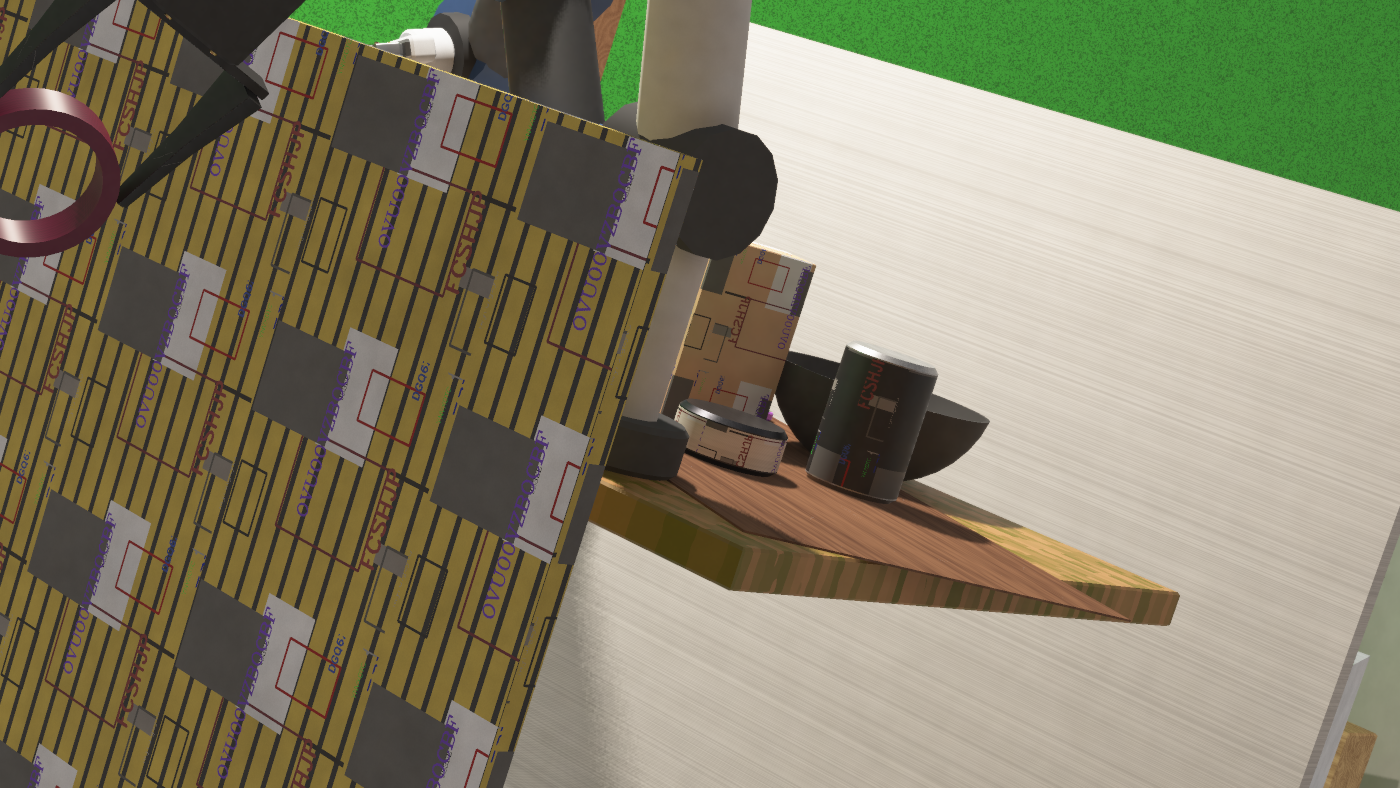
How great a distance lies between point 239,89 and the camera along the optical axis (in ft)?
4.592

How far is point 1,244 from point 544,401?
1.036 feet

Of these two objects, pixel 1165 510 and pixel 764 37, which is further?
pixel 764 37

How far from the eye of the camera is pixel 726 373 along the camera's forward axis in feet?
6.588

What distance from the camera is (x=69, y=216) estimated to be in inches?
55.97

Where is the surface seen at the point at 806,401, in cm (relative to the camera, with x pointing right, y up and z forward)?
(8.6, -0.6, 201.8)

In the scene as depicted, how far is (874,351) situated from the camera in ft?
6.197

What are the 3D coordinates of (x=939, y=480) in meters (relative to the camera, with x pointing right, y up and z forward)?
(0.238, -0.086, 2.485)

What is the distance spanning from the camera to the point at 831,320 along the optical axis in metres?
2.591

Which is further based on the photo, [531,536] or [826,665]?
[826,665]

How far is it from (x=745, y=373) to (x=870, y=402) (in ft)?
0.524

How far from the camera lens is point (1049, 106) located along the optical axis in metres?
5.003

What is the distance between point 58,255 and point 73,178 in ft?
0.176

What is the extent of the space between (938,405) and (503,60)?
2.035ft

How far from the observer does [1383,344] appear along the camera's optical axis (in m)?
2.204

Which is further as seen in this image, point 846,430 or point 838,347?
point 838,347

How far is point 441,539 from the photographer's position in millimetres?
1449
